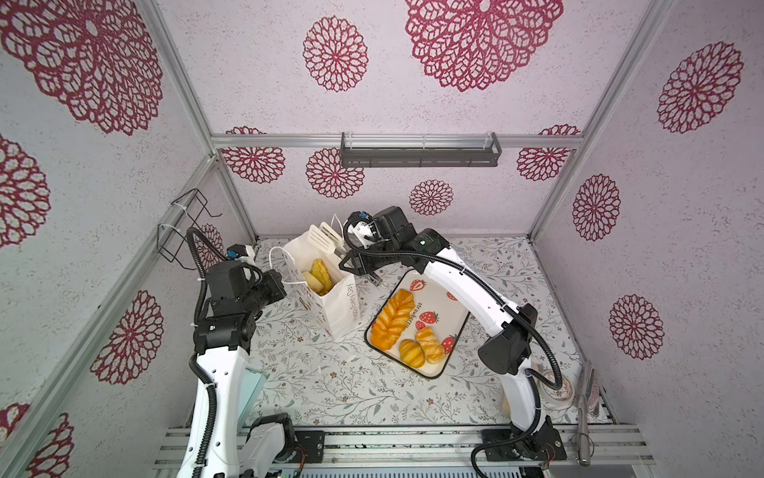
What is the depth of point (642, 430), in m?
0.777
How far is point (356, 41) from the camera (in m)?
0.758
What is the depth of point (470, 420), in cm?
80.3
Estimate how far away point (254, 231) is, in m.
1.247
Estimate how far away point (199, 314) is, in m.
0.521
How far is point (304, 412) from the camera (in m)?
0.813
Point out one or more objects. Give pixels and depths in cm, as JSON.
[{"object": "long braided orange bread", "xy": [390, 324], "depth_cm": 95.5}, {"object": "twisted bread", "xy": [433, 351], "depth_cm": 88.1}, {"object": "yellow bun", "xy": [412, 353], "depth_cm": 87.4}, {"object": "metal handled tool", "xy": [587, 372], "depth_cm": 86.3}, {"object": "white tray black rim", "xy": [413, 324], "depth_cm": 98.8}, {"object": "beige sponge block", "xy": [506, 411], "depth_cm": 78.1}]
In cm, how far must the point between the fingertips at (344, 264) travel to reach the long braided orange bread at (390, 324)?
29.1
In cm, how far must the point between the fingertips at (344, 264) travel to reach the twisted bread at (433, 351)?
37.7
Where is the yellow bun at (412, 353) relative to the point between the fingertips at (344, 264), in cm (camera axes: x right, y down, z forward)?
18.7, 26.3, 9.7
